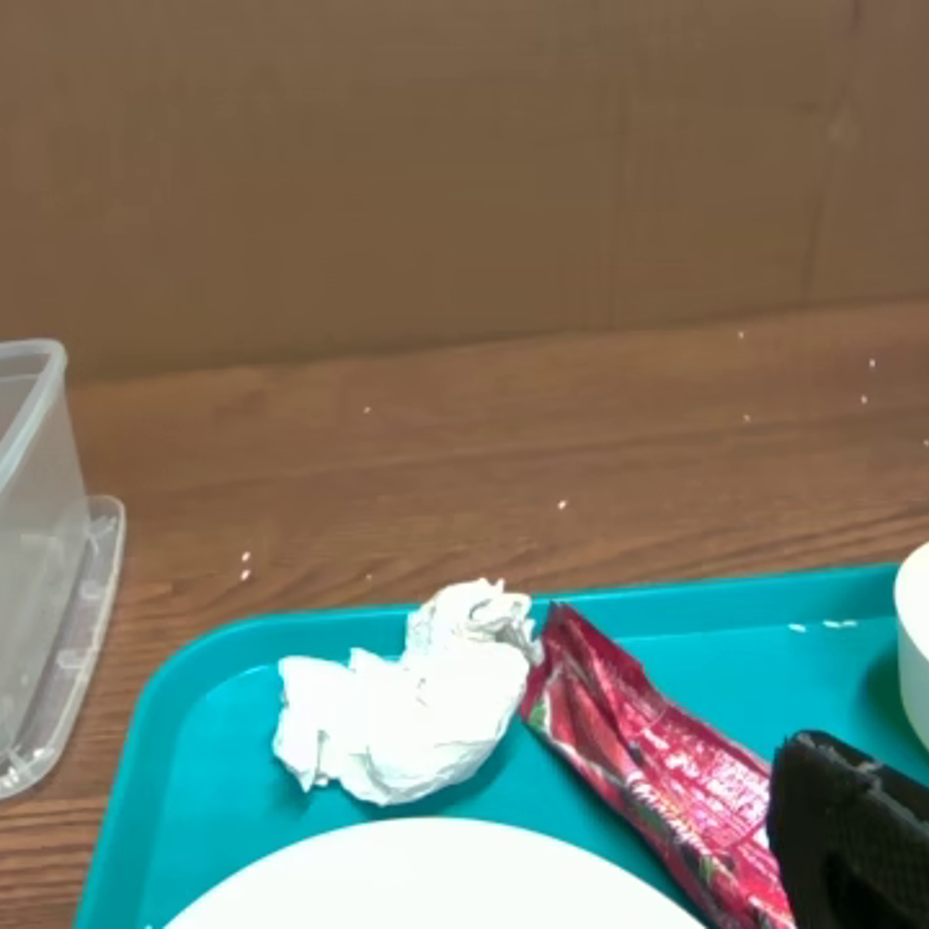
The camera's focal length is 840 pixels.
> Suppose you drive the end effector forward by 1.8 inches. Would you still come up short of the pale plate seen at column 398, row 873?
Yes
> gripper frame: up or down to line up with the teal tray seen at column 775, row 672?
Down
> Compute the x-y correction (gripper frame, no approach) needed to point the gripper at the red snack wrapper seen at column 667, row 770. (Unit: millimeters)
91 millimeters right, 126 millimeters down
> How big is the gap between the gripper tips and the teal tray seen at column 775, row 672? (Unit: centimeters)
About 27.1 centimeters
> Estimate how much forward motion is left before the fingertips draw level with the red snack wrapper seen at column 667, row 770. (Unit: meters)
About 0.121 meters
